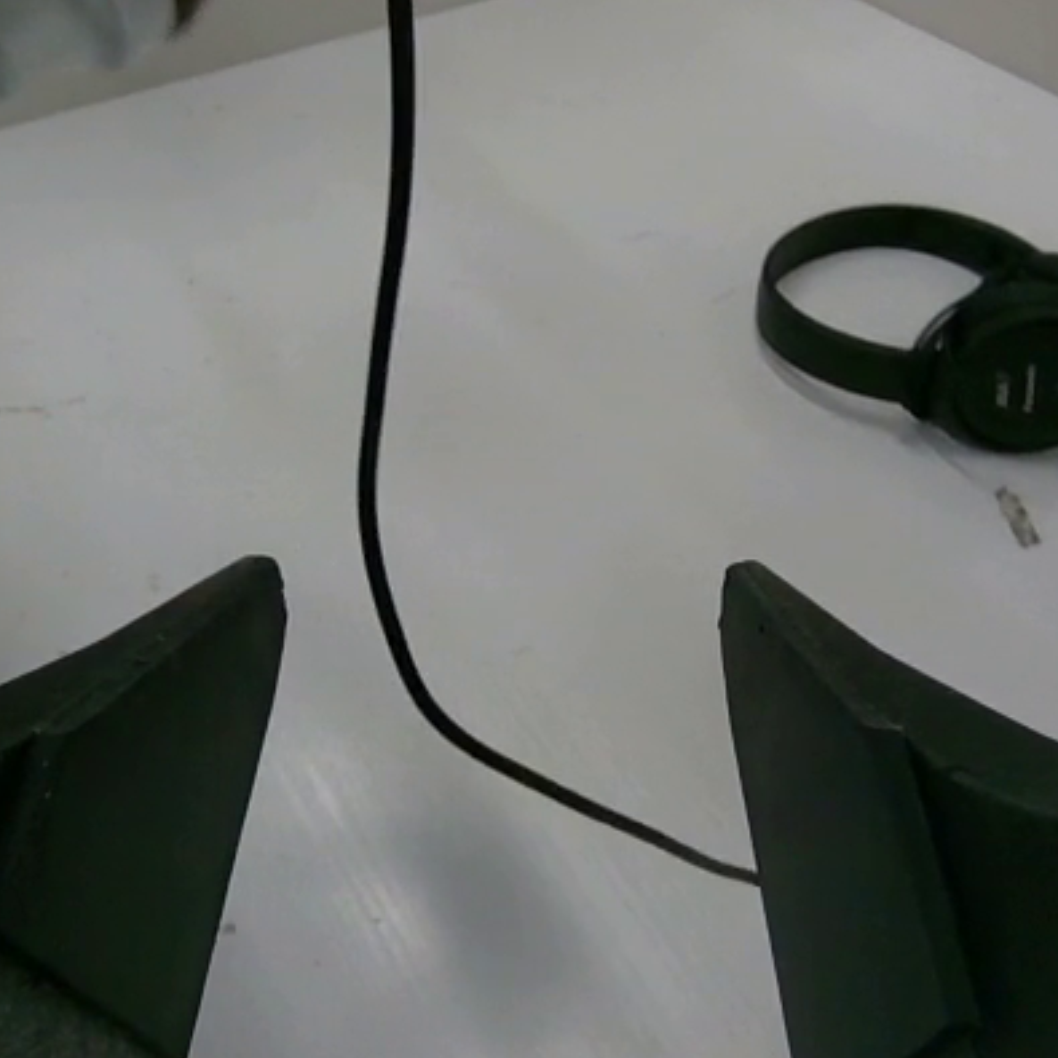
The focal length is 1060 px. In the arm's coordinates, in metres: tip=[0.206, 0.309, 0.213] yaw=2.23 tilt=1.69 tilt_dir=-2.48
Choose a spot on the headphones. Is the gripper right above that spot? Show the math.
Headphones: at (1011, 370)
Spot straight below the gripper: (528, 1046)
Gap right in the picture ≈ 0.188 m
Gap up in the picture ≈ 0.230 m
Picture right, in the arm's axes = (cos(yaw), sin(yaw)) = (cos(2.23), sin(2.23)) = (-0.612, 0.790)
Picture up, in the arm's axes = (-sin(yaw), cos(yaw)) = (-0.790, -0.612)
Move = gap right × picture right + gap up × picture up = 0.188 × (-0.612, 0.790) + 0.230 × (-0.790, -0.612) = (-0.297, 0.008) m
Goal = tip + move = (0.206, 0.309) + (-0.297, 0.008) = (-0.091, 0.317) m
Distance to move = √((-0.297)² + 0.008²) = 0.297 m
Lined up (within 0.02 m)? 0.297 ≥ 0.02, so no
